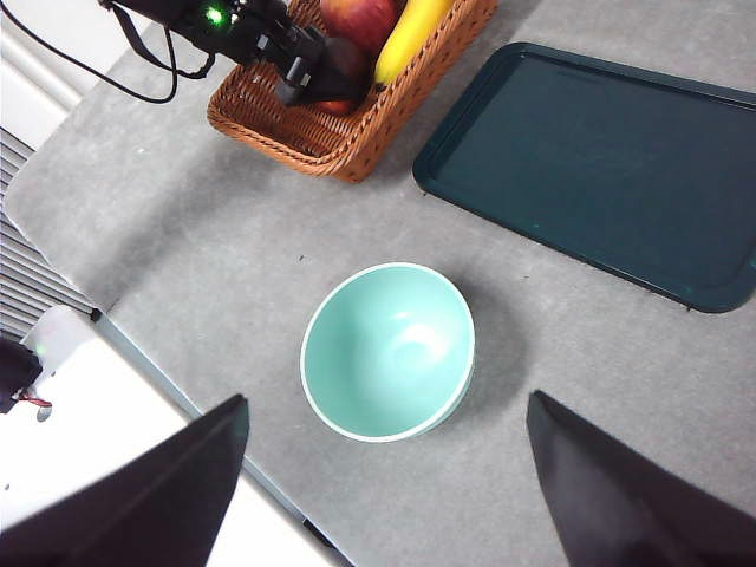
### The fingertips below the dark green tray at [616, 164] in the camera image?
Yes.

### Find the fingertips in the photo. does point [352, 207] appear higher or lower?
Higher.

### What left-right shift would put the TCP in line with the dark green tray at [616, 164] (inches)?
6.6 inches to the right.

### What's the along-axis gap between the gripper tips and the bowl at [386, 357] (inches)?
9.8 inches.

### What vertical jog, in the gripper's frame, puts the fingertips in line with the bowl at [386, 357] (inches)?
5.0 inches down.

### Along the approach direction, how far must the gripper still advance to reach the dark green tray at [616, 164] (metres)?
0.295 metres.

